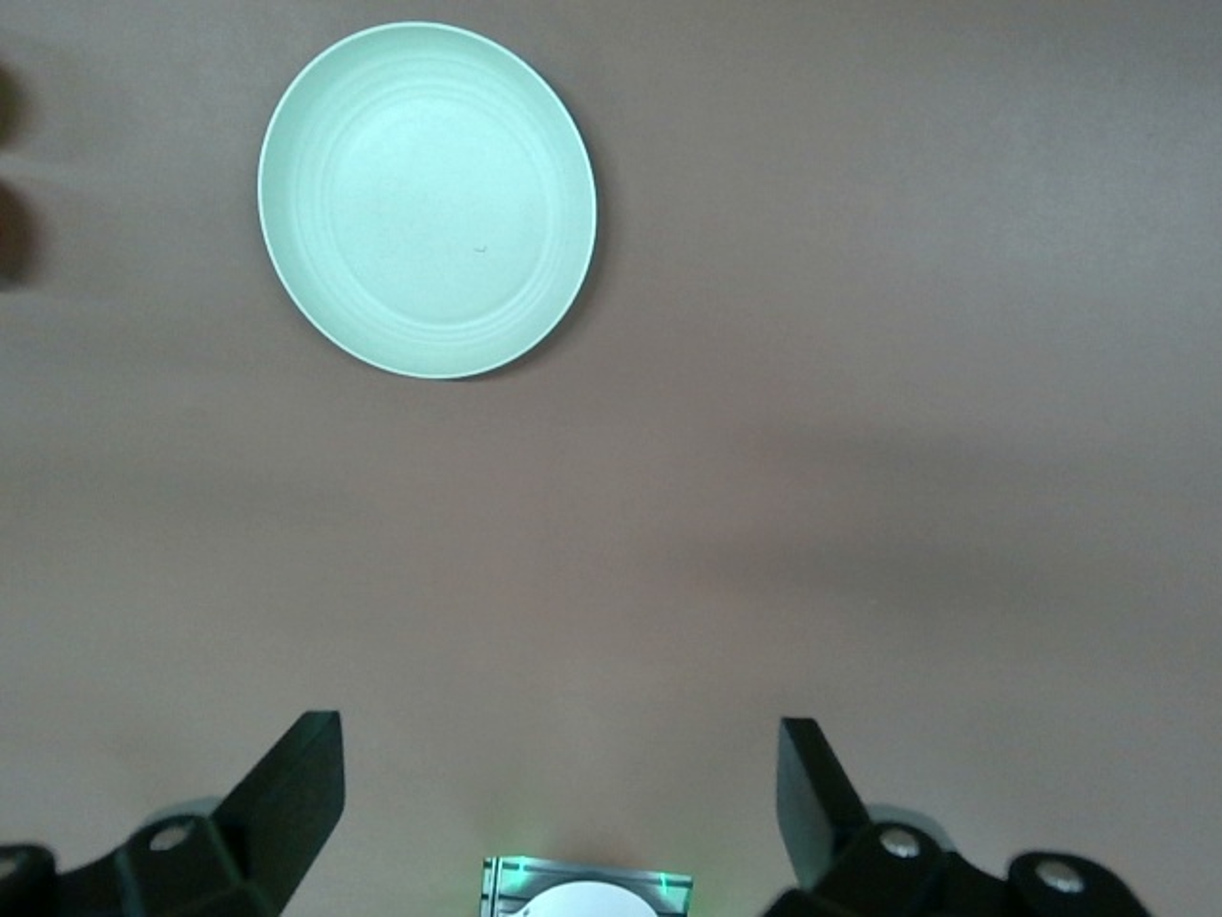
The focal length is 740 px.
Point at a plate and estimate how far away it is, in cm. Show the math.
Pixel: (430, 205)
Edges: (300, 74), (552, 326)
Size in pixels = √((552 − 300)² + (326 − 74)²) = 356 px
Real size ≈ 22.5 cm
Depth = focal length × real size ÷ size in pixels = 740 × 22.5 ÷ 356 = 46.8 cm
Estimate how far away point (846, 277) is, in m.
0.524
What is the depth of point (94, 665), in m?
0.608
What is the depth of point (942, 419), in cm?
55.1
